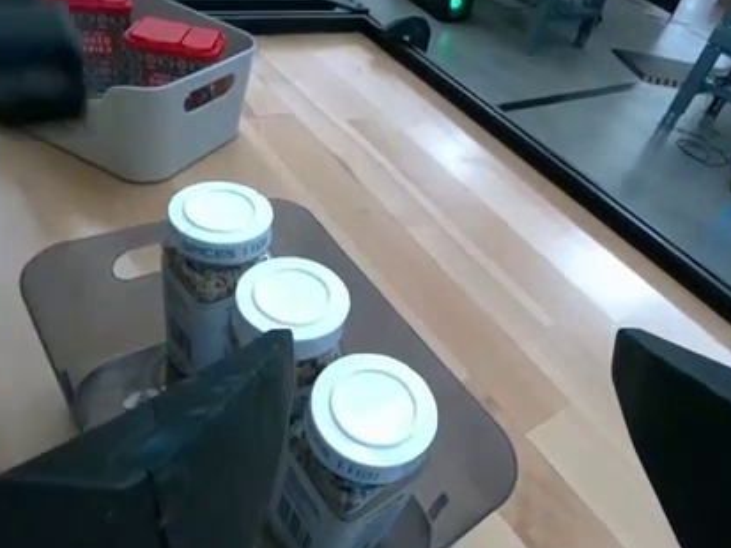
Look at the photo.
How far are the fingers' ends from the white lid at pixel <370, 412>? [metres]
0.096 metres
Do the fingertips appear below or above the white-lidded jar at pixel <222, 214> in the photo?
below
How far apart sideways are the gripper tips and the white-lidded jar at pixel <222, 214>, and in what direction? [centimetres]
left 9.1 centimetres
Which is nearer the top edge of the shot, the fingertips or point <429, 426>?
the fingertips
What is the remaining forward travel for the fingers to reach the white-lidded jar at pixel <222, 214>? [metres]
0.148 metres
